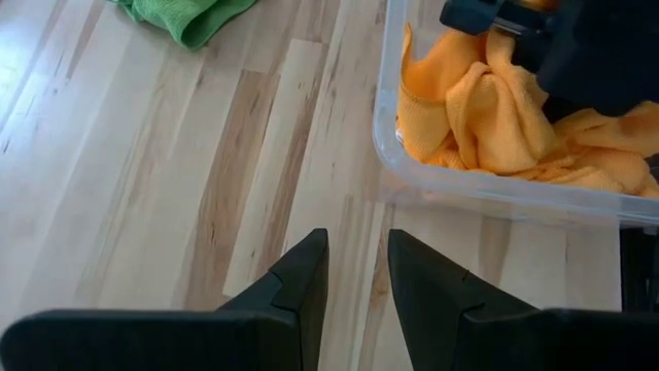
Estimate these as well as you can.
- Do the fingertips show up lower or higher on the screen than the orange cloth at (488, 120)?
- lower
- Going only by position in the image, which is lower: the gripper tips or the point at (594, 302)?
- the point at (594, 302)
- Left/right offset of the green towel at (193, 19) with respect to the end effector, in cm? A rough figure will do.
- left: 16 centimeters
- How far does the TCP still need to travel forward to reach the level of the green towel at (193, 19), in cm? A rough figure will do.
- roughly 30 centimeters
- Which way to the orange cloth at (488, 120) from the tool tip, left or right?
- right
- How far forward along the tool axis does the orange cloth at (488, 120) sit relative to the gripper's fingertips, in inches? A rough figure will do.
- roughly 6 inches
